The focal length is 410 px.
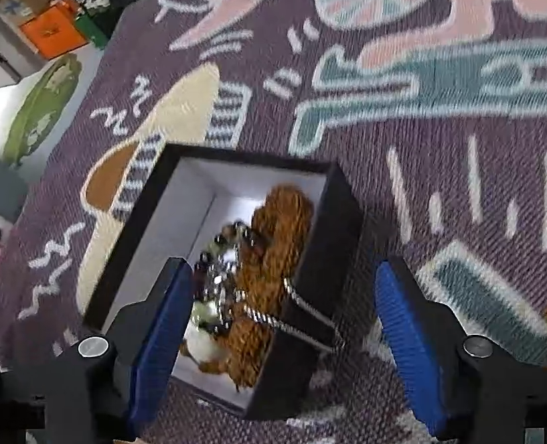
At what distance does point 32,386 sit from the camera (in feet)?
0.22

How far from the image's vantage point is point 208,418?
0.680 feet

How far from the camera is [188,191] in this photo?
0.794 feet

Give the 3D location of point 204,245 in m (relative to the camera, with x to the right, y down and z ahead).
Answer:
(-0.043, 0.015, 0.254)

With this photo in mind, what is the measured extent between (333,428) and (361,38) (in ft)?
0.86

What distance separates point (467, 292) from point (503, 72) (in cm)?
14.6

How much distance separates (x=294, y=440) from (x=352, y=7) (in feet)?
1.03

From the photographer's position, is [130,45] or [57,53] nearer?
[130,45]

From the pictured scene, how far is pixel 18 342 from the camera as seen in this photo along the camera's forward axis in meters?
0.28

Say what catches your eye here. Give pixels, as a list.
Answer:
- silver chain [309, 315]

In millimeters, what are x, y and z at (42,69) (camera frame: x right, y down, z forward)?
(-1534, -948, 2270)

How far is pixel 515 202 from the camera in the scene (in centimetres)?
19.2

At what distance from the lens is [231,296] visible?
0.723ft

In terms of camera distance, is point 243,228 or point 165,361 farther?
point 243,228

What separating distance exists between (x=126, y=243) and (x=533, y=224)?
21.5cm

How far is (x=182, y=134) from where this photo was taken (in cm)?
31.0

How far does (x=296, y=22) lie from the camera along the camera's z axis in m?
0.32

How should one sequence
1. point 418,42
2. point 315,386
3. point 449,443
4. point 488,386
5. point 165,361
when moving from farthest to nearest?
point 418,42 > point 315,386 > point 449,443 > point 165,361 > point 488,386
